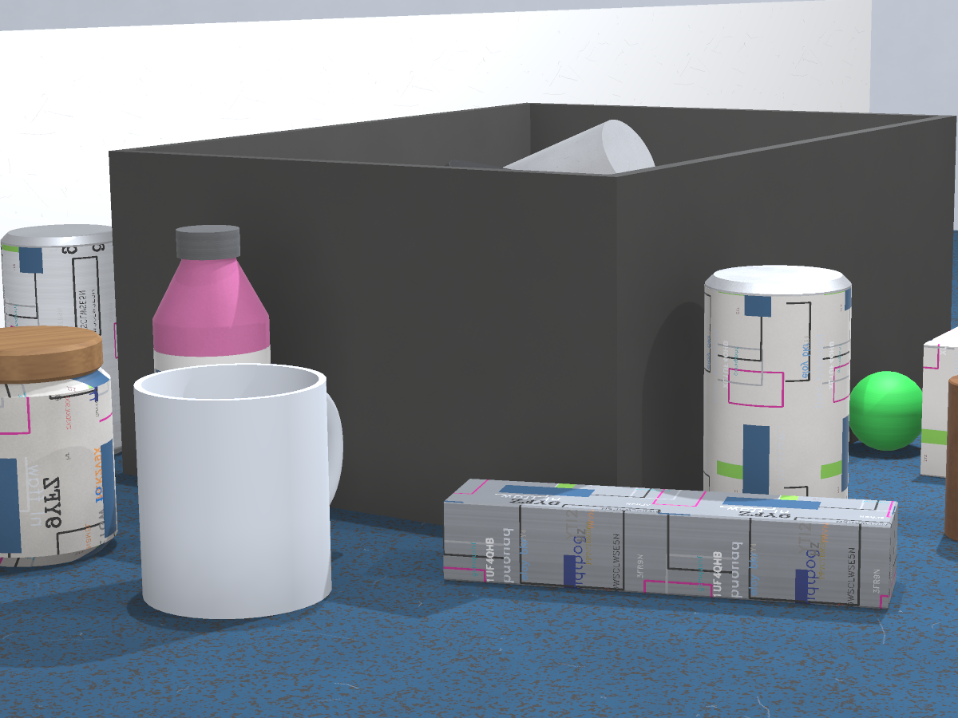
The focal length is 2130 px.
<question>I want to know how far the box located at 673,542 is from the camera. (Unit: centimeters)</question>
<answer>89.1 cm</answer>
<question>Distance from camera: which is greater, the mug located at 235,488 or the ball located at 886,411?</question>
<answer>the ball</answer>
<question>Estimate, in the real 3D scene, the distance from the mug located at 235,488 to the can located at 777,381. (Unit: centimeters)</question>
<answer>24.7 cm</answer>
<question>Find the depth of the can located at 777,381. (Unit: centimeters)</question>
<answer>94.1 cm</answer>
